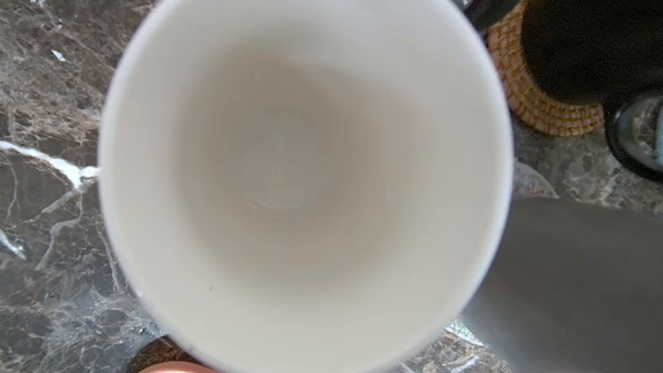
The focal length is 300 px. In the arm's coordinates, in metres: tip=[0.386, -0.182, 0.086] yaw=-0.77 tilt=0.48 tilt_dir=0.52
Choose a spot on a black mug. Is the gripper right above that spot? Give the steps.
Black mug: pixel (625, 34)
Where the gripper would land: (295, 333)
Error right in the image ≈ 0.147 m
Error up in the image ≈ 0.102 m
Image right, in the arm's axes = (cos(yaw), sin(yaw)) = (cos(-0.77), sin(-0.77)) = (0.718, -0.696)
Image up, in the arm's axes = (-sin(yaw), cos(yaw)) = (0.696, 0.718)
Move = error right * image right + error up * image up = 0.147 * (0.718, -0.696) + 0.102 * (0.696, 0.718) = (0.177, -0.029) m
Goal = tip + move = (0.386, -0.182) + (0.177, -0.029) = (0.563, -0.211) m
Length of the move = sqrt(0.177^2 + (-0.029)^2) = 0.179 m
Lined up (within 0.02 m)? 0.179 >= 0.02, so no
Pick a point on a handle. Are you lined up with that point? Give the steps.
Handle: pixel (622, 108)
Where the gripper would land: (295, 333)
Error right in the image ≈ 0.184 m
Error up in the image ≈ 0.078 m
Image right, in the arm's axes = (cos(yaw), sin(yaw)) = (cos(-0.77), sin(-0.77)) = (0.718, -0.696)
Image up, in the arm's axes = (-sin(yaw), cos(yaw)) = (0.696, 0.718)
Move = error right * image right + error up * image up = 0.184 * (0.718, -0.696) + 0.078 * (0.696, 0.718) = (0.186, -0.072) m
Goal = tip + move = (0.386, -0.182) + (0.186, -0.072) = (0.572, -0.254) m
Length of the move = sqrt(0.186^2 + (-0.072)^2) = 0.199 m
Lined up (within 0.02 m)? 0.199 >= 0.02, so no
